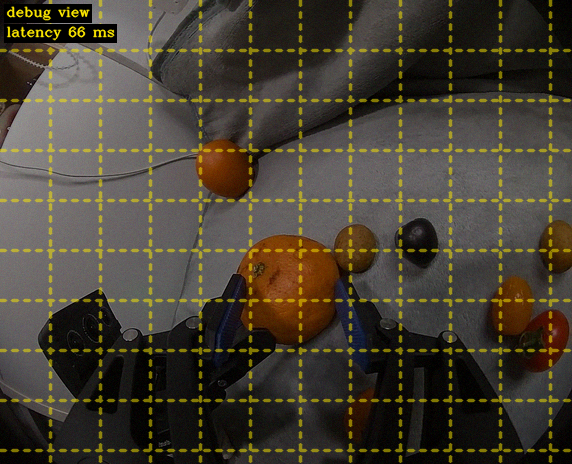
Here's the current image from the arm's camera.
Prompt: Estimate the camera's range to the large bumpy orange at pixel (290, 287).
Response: 4.5 in

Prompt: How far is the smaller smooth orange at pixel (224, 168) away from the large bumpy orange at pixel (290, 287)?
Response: 6.6 in

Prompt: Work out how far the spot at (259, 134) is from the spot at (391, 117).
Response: 5.6 in

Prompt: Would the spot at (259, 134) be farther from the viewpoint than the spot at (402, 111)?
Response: yes

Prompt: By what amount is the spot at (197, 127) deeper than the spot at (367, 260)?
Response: 5.3 in

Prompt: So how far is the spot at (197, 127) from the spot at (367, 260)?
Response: 10.4 in

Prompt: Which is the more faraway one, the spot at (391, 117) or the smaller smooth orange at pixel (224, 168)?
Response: the smaller smooth orange at pixel (224, 168)

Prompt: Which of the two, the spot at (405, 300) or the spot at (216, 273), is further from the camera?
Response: the spot at (216, 273)

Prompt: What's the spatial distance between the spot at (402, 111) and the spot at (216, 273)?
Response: 10.0 in

